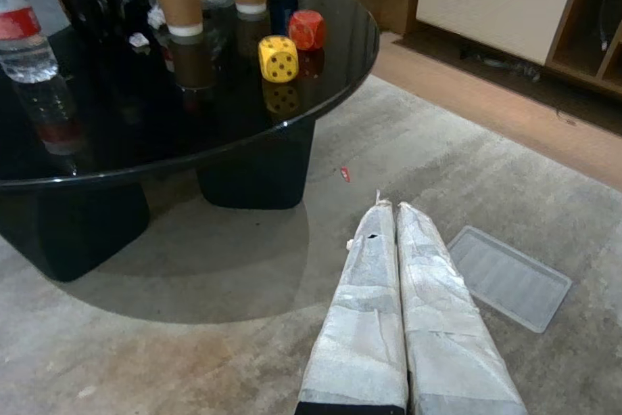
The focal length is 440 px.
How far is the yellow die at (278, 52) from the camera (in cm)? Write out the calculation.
Physical span ≈ 6.7 cm
Edges: (278, 35), (278, 82)
Span in pixels = 82 - 35 = 47 px
Distance = focal length * physical span / span in pixels = 440 * 6.7 / 47 = 62.7 cm
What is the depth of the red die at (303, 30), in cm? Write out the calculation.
Physical span ≈ 6.1 cm
Edges: (288, 30), (324, 30)
Span in pixels = 324 - 288 = 36 px
Distance = focal length * physical span / span in pixels = 440 * 6.1 / 36 = 74.6 cm
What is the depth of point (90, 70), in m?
0.66
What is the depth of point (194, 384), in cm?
77.2
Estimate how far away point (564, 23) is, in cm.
144.2
